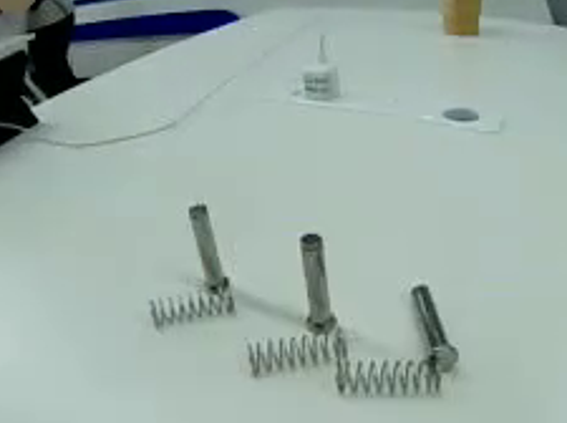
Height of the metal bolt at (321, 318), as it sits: 56 millimeters.
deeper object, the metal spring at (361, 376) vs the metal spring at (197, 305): The metal spring at (197, 305).
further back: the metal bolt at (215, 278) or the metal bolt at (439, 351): The metal bolt at (215, 278).
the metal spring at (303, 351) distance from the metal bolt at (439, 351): 73 millimeters.
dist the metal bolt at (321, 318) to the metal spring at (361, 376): 46 millimeters.
